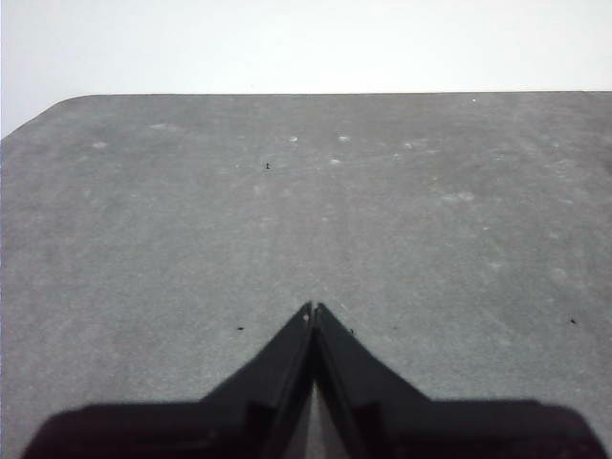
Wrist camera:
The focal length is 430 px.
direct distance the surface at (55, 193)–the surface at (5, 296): 15 cm
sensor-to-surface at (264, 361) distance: 9 cm
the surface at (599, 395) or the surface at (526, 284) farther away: the surface at (526, 284)
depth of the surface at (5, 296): 30 cm
